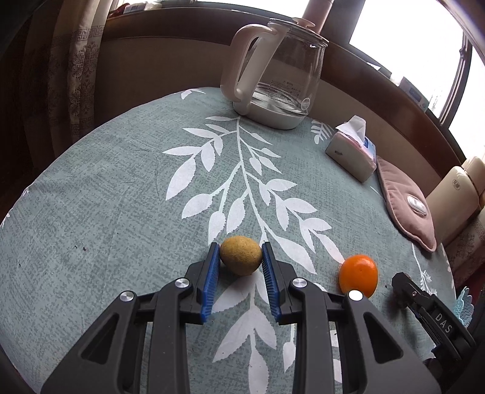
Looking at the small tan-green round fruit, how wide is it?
2.7 centimeters.
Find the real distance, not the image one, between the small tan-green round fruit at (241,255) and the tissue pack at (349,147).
26.4 centimeters.
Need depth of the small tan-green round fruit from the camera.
10.8 centimeters.
